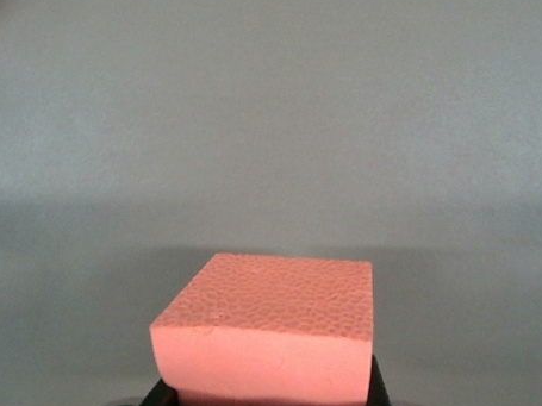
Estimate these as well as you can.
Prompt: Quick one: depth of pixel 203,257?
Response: I'd say 0.275m.

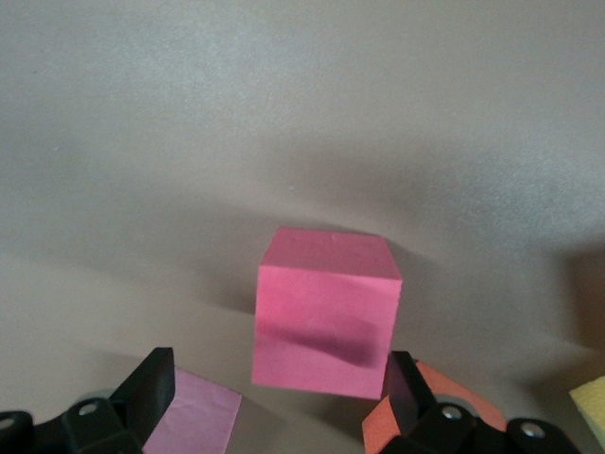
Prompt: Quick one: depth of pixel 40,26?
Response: I'd say 0.188m.

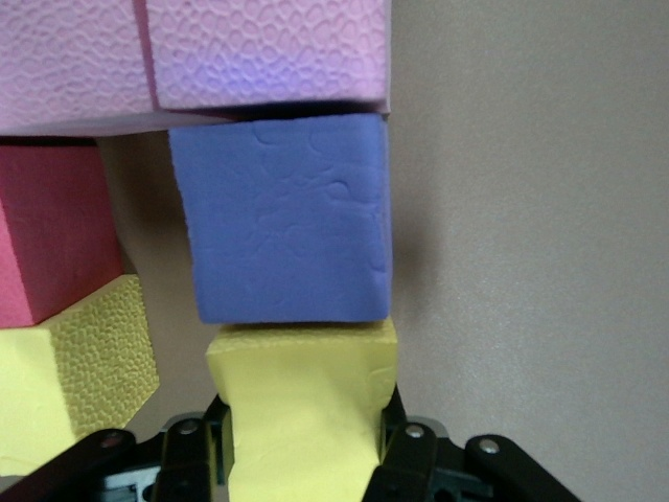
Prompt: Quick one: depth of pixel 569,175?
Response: I'd say 0.154m.

